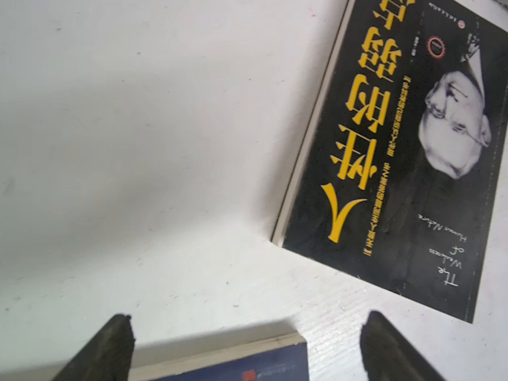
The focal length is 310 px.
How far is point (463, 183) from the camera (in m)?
0.221
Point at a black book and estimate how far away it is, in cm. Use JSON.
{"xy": [402, 138], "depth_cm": 21.4}
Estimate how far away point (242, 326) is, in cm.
18.7
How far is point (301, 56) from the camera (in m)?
0.219
